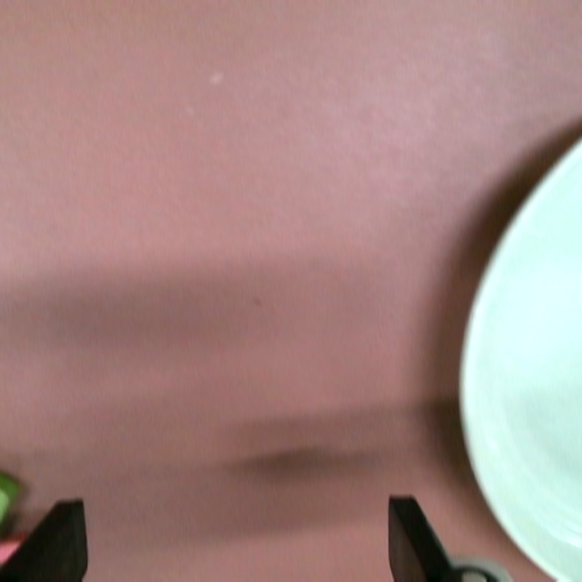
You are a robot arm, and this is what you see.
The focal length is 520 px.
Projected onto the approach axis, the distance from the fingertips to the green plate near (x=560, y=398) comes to 3.2 cm.
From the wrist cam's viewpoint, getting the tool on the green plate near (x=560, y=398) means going up.
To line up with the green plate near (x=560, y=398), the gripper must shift right.
